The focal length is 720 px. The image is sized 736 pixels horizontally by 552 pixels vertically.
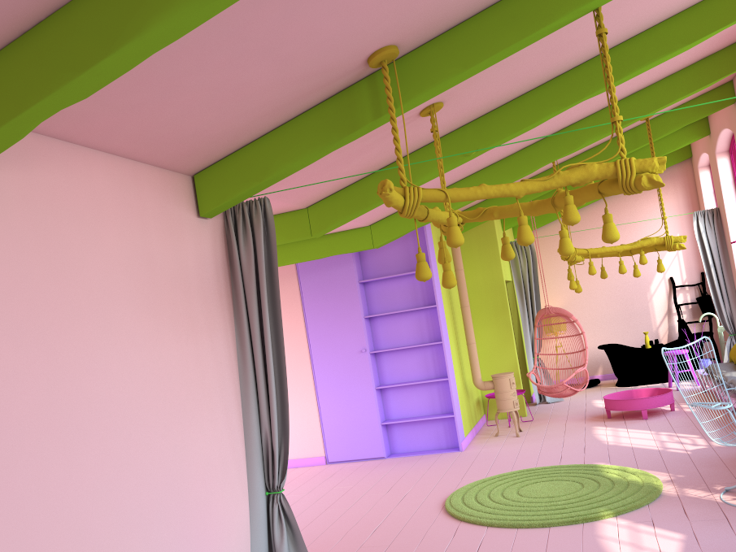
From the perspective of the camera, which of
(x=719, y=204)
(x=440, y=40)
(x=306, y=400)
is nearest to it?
(x=440, y=40)

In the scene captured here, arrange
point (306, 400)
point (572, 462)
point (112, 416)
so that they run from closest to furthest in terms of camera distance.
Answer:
point (112, 416) → point (572, 462) → point (306, 400)

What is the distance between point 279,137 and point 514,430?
6.72 meters

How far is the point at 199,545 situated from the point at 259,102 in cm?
257

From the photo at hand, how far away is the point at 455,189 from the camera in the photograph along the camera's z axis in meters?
4.13

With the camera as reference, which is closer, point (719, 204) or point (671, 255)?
point (719, 204)

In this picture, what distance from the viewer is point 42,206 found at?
336 centimetres

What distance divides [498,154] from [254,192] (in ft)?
12.7

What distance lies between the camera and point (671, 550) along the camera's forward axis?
4754 mm

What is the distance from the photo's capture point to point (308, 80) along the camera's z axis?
4.11m

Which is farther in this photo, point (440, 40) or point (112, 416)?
point (440, 40)

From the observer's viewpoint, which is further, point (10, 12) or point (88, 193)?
point (88, 193)

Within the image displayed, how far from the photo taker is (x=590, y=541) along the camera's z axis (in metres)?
5.14

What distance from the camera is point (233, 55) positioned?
11.5ft

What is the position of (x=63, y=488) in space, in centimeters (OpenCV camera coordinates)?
(-136, 95, 316)

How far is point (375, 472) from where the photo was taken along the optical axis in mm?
8587

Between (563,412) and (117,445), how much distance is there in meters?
8.48

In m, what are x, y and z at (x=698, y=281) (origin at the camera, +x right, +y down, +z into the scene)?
(6.05, 0.11, 13.32)

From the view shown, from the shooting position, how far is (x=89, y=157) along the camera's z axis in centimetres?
376

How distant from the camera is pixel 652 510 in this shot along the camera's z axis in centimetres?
565

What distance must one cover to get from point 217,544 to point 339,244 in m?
4.91

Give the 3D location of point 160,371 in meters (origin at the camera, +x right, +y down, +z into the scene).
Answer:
(-1.17, 0.54, 4.03)

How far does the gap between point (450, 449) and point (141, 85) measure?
6995mm
